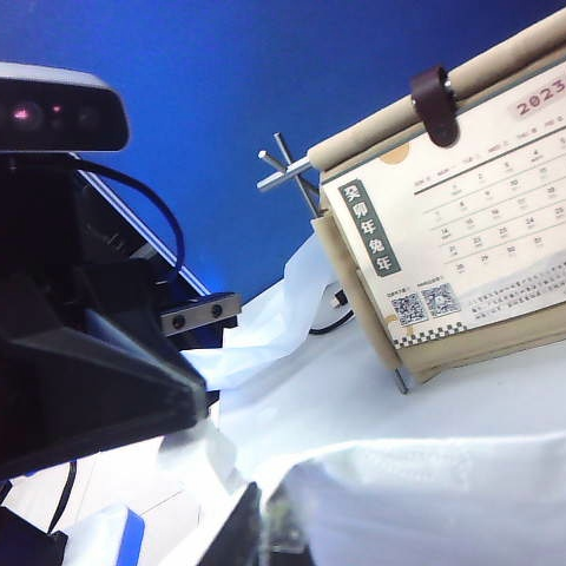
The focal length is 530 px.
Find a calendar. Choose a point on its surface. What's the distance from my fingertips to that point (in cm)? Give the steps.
Where the fingertips would meet: at (265, 490), depth ≈ 9.6 cm
Calendar: at (543, 211), depth ≈ 27.1 cm
Ahead = object depth − fingertip depth = 27.1 − 9.6 = 17.5 cm
Right of the fingertips ≈ 12.3 cm
Down from the fingertips ≈ -7.2 cm
Total distance = √(ahead² + right² + down²) = √(17.5² + 12.3² + (-7.2)²) = 22.6 cm
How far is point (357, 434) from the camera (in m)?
0.346
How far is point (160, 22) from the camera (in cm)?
43.6
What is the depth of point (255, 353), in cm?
46.2
